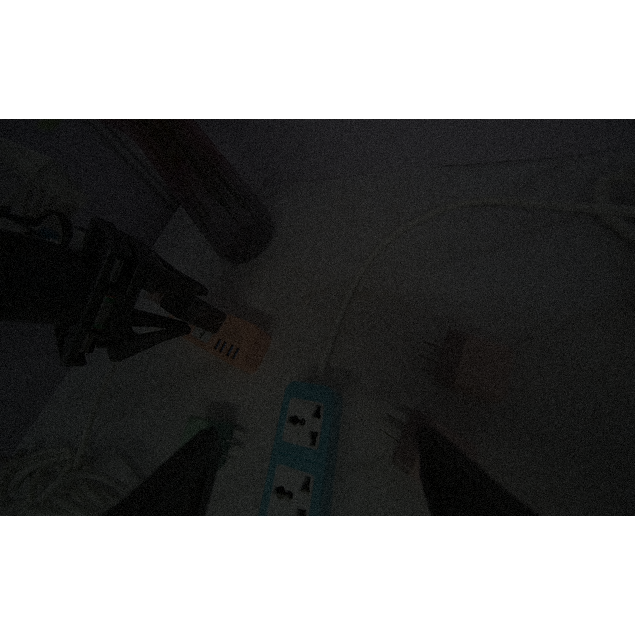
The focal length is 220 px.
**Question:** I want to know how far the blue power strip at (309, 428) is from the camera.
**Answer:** 188 mm

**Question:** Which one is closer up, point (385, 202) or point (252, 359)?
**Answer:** Point (252, 359)

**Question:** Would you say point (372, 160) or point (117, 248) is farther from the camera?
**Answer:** Point (372, 160)

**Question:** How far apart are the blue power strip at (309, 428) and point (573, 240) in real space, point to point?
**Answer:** 296 mm

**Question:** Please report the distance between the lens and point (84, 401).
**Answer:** 347 mm

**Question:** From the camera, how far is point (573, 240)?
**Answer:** 211 mm

